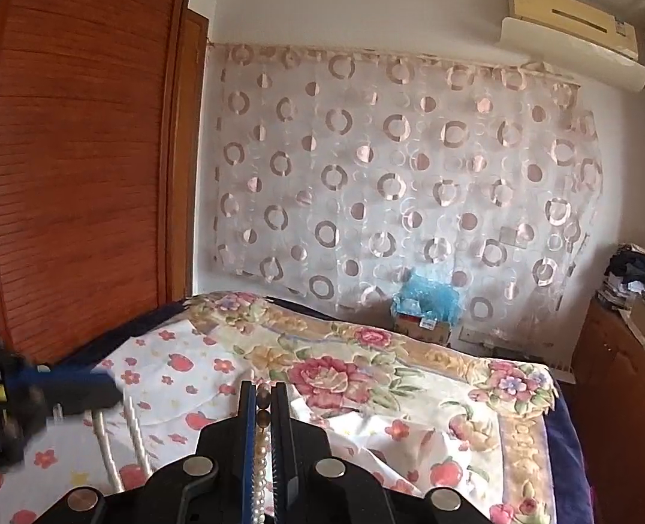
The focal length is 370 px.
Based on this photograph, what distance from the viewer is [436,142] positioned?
1.828 m

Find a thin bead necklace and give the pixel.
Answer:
(259, 493)

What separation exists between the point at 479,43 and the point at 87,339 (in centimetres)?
228.0

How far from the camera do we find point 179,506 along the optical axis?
0.056 meters

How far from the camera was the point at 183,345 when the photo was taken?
1.068m

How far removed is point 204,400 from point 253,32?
6.968 feet

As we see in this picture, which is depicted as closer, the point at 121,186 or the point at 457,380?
the point at 121,186

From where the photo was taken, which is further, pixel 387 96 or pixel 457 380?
pixel 387 96

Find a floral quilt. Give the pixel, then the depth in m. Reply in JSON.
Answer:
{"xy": [355, 373], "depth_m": 1.159}

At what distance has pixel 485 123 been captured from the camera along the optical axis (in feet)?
5.640

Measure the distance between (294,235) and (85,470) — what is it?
1886 mm

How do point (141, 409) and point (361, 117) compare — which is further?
point (361, 117)

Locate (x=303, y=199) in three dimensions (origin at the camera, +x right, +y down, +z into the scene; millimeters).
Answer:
(-102, -359, 2097)

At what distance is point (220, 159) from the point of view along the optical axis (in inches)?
86.05

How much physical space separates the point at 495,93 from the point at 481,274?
984 millimetres

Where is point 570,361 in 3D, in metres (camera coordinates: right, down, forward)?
(1.505, 0.523, 1.772)

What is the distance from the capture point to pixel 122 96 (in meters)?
0.955

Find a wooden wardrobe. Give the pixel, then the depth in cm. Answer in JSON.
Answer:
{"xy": [38, 139], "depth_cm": 70.2}

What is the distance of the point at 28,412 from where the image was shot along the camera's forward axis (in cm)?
10.3

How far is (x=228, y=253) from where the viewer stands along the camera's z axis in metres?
2.316
